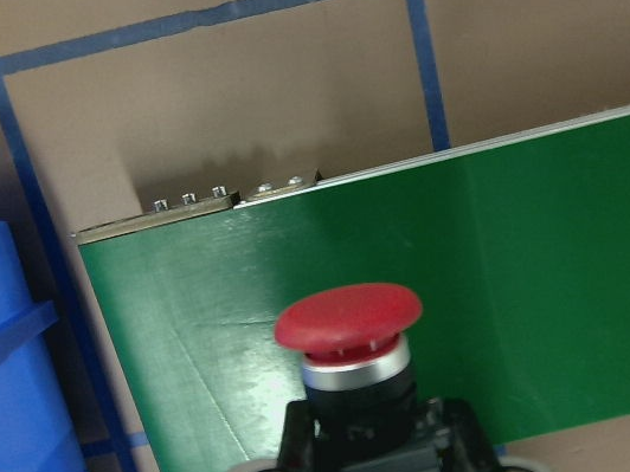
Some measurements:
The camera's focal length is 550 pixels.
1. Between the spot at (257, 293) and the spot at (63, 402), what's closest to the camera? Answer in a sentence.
The spot at (257, 293) is closest.
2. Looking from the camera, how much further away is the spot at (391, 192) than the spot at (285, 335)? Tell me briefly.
Estimated 94 mm.
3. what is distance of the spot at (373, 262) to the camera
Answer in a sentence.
It's about 263 mm away.
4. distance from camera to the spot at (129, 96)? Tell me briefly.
Roughly 317 mm from the viewpoint.
